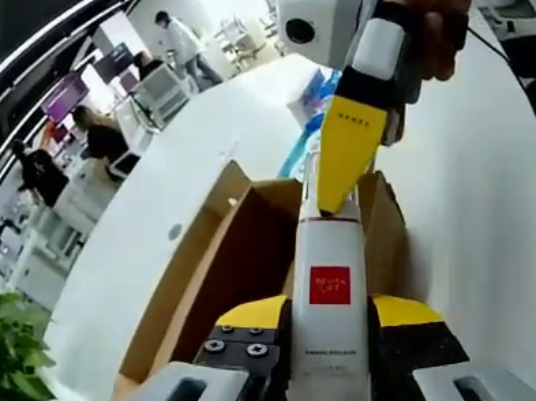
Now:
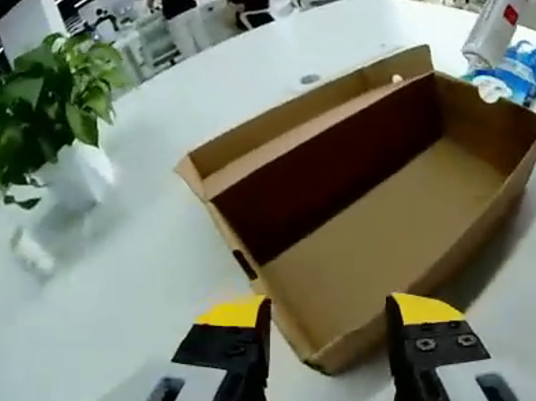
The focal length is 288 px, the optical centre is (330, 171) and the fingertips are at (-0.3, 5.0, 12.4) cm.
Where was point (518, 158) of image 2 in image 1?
[370, 211]
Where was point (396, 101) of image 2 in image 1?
[240, 224]
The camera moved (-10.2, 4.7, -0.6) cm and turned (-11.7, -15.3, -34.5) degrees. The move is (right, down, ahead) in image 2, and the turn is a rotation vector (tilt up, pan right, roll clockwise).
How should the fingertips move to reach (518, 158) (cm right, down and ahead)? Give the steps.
Same point in image 1: (370, 211)
Lens distortion: too large to triangulate
Estimated depth ~ 27.1 cm
Right of the camera ~ 21.1 cm
Down from the camera ~ -1.4 cm
From the fingertips = (right, down, depth) - fingertips = (21.1, -1.4, 27.1) - (-0.3, 5.0, 12.4) = (21.4, -6.4, 14.7) cm
If I closed now, would that point be between the fingertips? no
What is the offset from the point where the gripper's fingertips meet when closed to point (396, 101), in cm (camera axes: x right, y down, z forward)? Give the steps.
Same point in image 1: (240, 224)
Lens distortion: too large to triangulate
Estimated depth ~ 29.9 cm
Right of the camera ~ 7.1 cm
Down from the camera ~ -7.5 cm
From the fingertips = (right, down, depth) - fingertips = (7.1, -7.5, 29.9) - (-0.3, 5.0, 12.4) = (7.4, -12.5, 17.5) cm
If I closed now, would that point be between the fingertips? no
